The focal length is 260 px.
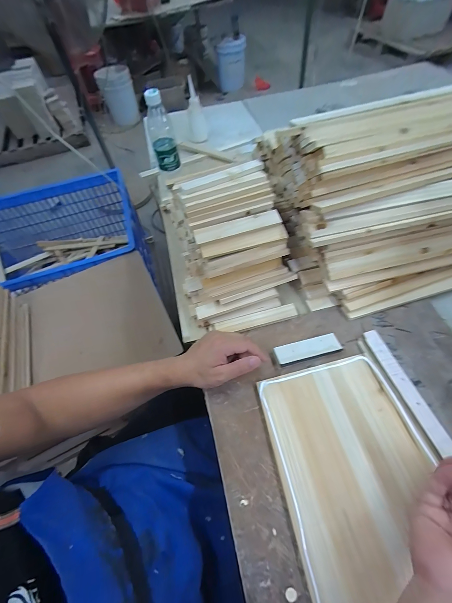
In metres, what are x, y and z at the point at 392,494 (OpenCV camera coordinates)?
(0.214, 0.247, 0.336)

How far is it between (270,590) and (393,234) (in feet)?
1.772

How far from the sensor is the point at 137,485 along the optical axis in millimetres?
402

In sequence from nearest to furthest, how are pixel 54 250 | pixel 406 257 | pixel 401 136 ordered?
pixel 401 136, pixel 406 257, pixel 54 250

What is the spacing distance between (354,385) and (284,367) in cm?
11.2

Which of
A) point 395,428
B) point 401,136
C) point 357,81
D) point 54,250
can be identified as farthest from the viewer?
point 54,250

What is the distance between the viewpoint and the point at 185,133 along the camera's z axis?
1185 mm

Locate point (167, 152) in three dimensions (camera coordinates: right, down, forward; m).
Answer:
(-0.145, -0.372, 0.655)

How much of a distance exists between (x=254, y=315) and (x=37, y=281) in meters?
0.934

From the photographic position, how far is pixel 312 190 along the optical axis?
428mm

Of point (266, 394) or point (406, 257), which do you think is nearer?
point (266, 394)

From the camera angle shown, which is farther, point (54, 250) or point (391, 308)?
point (54, 250)

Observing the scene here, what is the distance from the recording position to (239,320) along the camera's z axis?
1.620 feet

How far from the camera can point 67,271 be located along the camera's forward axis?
101.4cm

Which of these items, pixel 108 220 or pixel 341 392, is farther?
pixel 108 220

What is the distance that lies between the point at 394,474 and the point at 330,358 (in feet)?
0.564

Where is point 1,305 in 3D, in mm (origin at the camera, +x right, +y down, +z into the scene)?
(-665, 11, 776)

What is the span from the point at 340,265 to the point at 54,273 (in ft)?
3.341

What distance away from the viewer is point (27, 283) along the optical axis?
3.279ft

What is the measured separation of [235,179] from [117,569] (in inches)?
22.00

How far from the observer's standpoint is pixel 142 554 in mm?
342

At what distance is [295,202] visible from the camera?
0.497m

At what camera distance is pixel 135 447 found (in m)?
0.474
